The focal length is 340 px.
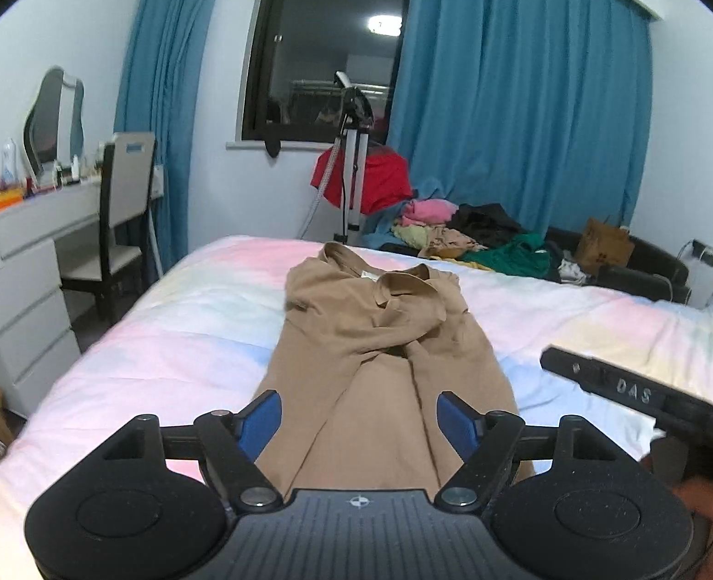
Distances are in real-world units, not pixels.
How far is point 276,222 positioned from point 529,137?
4.606 ft

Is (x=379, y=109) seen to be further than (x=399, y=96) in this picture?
Yes

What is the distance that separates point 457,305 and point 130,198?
1.252 m

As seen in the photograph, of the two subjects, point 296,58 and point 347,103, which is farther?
point 296,58

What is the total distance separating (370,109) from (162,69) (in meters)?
1.136

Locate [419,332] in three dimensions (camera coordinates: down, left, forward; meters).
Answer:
(0.049, -0.074, 0.392)

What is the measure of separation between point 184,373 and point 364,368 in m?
0.193

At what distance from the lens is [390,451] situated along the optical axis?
253 millimetres

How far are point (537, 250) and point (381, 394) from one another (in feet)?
3.878

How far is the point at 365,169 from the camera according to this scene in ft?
4.293

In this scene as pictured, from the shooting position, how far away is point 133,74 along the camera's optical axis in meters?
1.263

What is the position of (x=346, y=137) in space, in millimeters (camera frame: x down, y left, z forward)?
(-523, 34, 1085)

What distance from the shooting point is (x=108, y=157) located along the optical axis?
86.4 cm

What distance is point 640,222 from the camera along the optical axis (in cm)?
153.6

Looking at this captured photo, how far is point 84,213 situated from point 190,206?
0.796m

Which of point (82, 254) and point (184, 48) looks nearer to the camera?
point (82, 254)

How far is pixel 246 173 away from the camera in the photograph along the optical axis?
1.651 meters

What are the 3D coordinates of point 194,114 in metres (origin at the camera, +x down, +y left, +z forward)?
(-0.943, 0.850, 1.483)

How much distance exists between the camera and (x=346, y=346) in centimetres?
36.7

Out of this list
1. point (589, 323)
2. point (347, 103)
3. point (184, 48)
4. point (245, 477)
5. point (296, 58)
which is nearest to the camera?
point (245, 477)

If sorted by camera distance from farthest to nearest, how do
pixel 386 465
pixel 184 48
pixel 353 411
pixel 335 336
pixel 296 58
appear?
pixel 296 58
pixel 184 48
pixel 335 336
pixel 353 411
pixel 386 465

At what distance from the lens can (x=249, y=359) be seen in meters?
0.358

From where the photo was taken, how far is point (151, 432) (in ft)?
0.241
